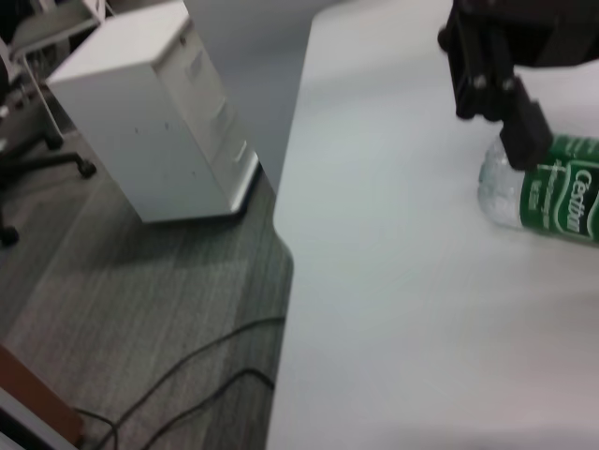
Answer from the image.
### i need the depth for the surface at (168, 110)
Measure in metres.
1.454 m from the camera.

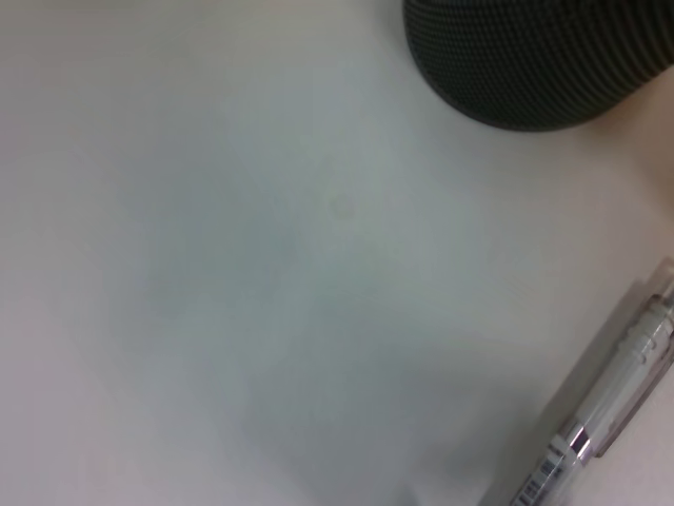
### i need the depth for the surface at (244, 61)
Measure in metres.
0.200 m from the camera.

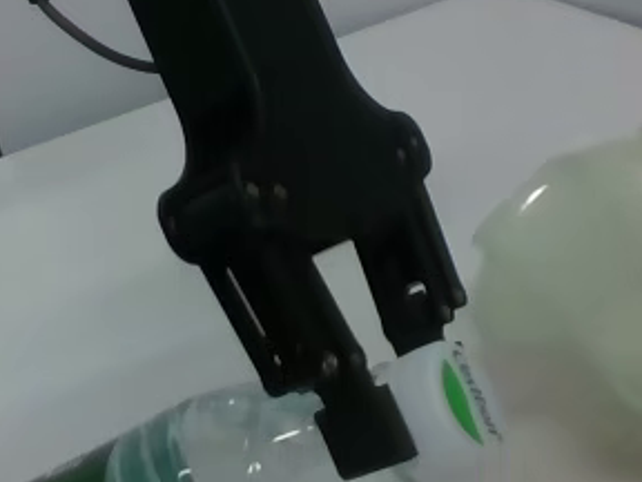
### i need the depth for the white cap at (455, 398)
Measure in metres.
0.337 m from the camera.

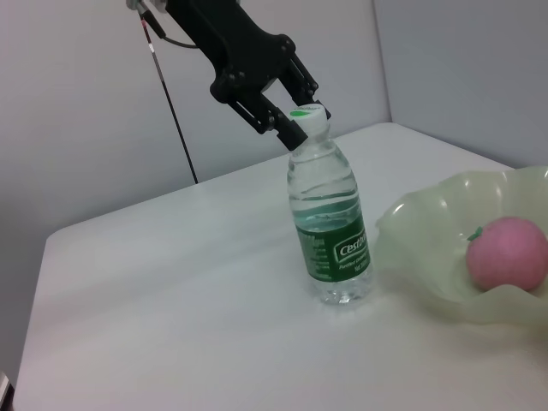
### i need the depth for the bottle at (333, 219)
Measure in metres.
0.425 m from the camera.

